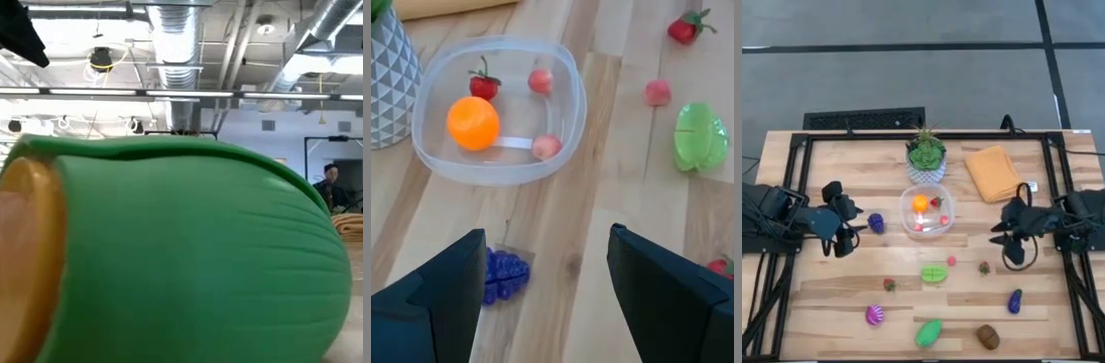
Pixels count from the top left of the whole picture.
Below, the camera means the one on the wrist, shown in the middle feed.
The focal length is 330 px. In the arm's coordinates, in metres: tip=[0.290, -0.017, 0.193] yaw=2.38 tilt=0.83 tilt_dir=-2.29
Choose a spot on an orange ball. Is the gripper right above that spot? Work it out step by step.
Orange ball: pixel (473, 122)
Spot straight below the gripper: (537, 311)
Error right in the image ~ -0.058 m
Error up in the image ~ 0.169 m
Image right, in the arm's axes = (cos(yaw), sin(yaw)) = (cos(2.38), sin(2.38)) = (-0.724, 0.690)
Image up, in the arm's axes = (-sin(yaw), cos(yaw)) = (-0.690, -0.724)
Move = error right * image right + error up * image up = -0.058 * (-0.724, 0.690) + 0.169 * (-0.690, -0.724) = (-0.075, -0.162) m
New position = tip + move = (0.290, -0.017) + (-0.075, -0.162) = (0.215, -0.179) m
Distance to move = sqrt((-0.075)**2 + (-0.162)**2) = 0.179 m
Lined up (within 0.02 m)? 0.179 >= 0.02, so no
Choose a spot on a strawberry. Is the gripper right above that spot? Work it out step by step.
Strawberry: pixel (482, 86)
Spot straight below the gripper: (537, 311)
Error right in the image ~ -0.053 m
Error up in the image ~ 0.227 m
Image right, in the arm's axes = (cos(yaw), sin(yaw)) = (cos(2.38), sin(2.38)) = (-0.724, 0.690)
Image up, in the arm's axes = (-sin(yaw), cos(yaw)) = (-0.690, -0.724)
Move = error right * image right + error up * image up = -0.053 * (-0.724, 0.690) + 0.227 * (-0.690, -0.724) = (-0.118, -0.201) m
New position = tip + move = (0.290, -0.017) + (-0.118, -0.201) = (0.172, -0.218) m
Distance to move = sqrt((-0.118)**2 + (-0.201)**2) = 0.233 m
Lined up (within 0.02 m)? 0.233 >= 0.02, so no
